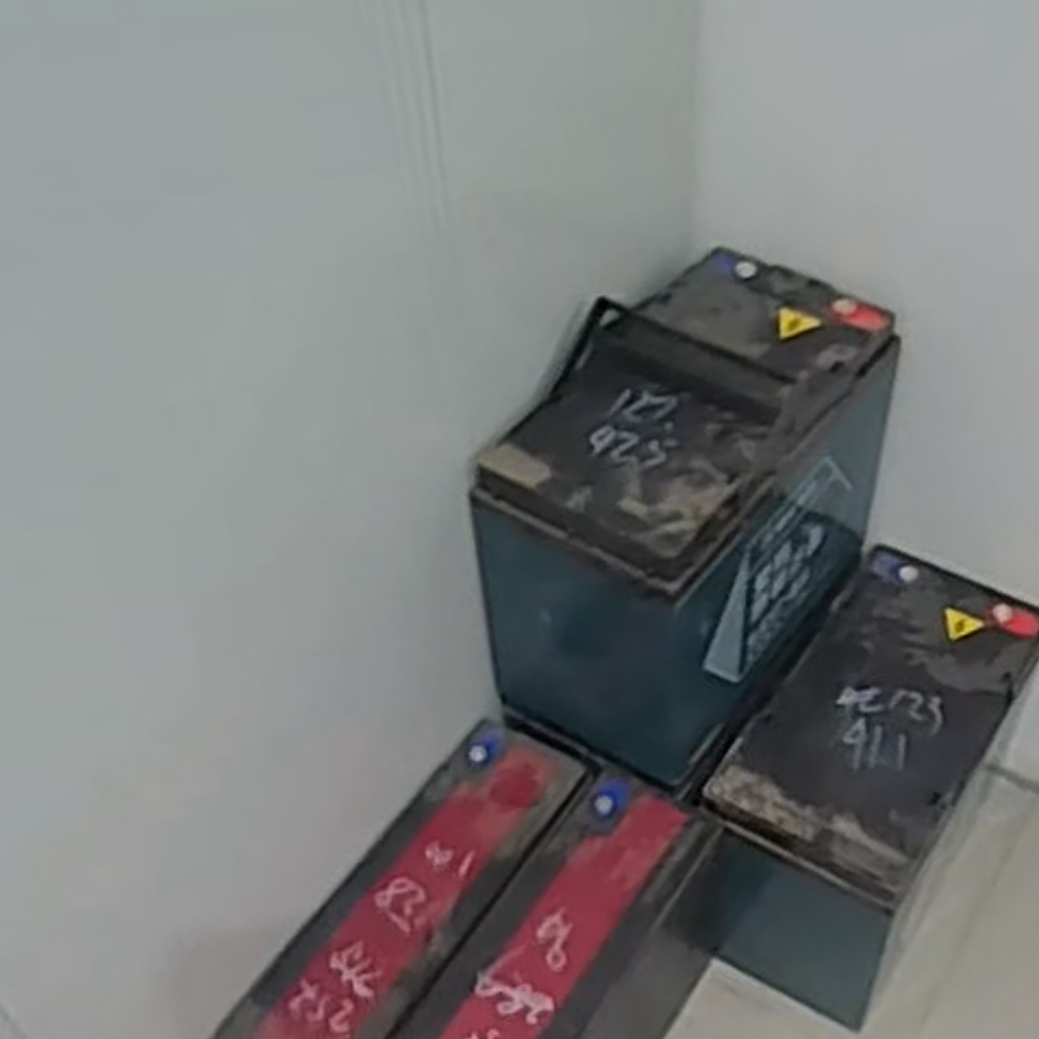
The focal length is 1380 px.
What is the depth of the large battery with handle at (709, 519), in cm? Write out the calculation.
Edge pixels: (831, 286), (516, 722)
Actual size ≈ 28.8 cm
Size in the image = sqrt((831 - 516)^2 + (722 - 286)^2) = 538 px
Distance = focal length * actual size / size in the image = 1380 * 28.8 / 538 = 73.9 cm
